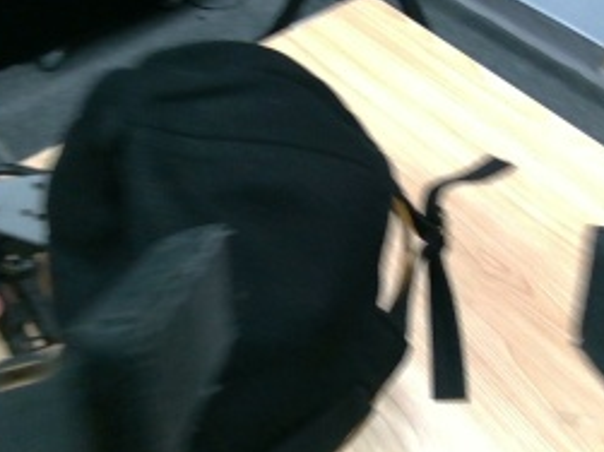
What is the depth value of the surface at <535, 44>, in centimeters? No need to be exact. 152 centimeters
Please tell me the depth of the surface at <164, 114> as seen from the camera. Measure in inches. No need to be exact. 7 inches
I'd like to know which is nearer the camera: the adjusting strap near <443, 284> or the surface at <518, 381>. the adjusting strap near <443, 284>
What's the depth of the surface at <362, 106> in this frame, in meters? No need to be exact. 0.55 meters
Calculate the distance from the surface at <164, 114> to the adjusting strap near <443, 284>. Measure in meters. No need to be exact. 0.14 meters
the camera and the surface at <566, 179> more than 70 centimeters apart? no
